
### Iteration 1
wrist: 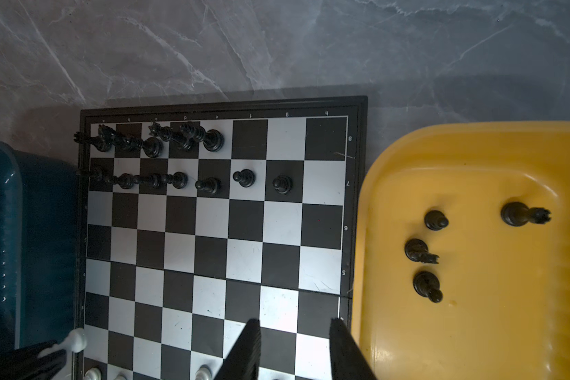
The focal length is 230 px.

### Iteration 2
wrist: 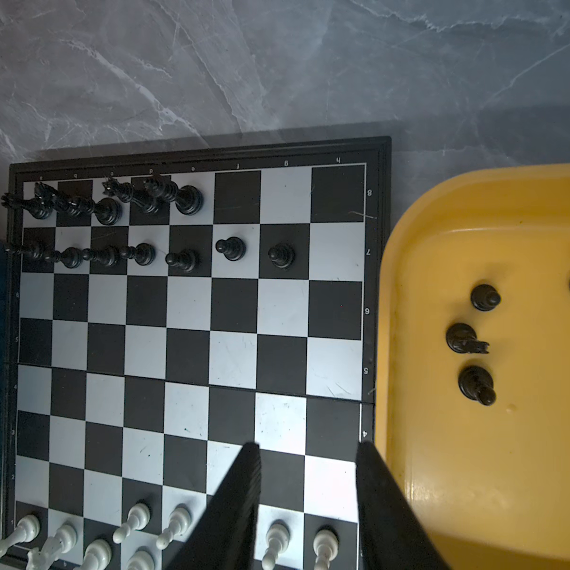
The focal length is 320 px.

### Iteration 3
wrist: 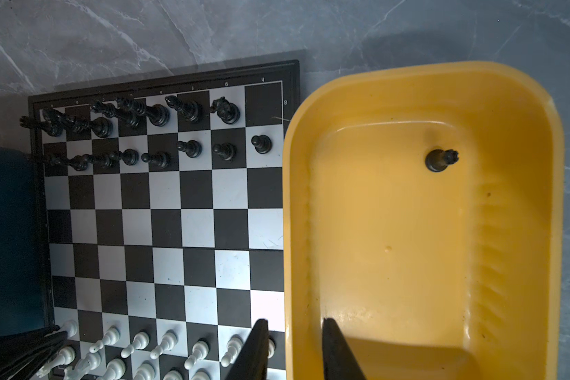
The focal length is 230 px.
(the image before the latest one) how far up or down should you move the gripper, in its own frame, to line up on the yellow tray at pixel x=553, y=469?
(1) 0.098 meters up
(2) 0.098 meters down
(2)
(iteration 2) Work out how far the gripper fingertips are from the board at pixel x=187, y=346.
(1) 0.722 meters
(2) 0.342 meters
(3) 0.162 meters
(3)
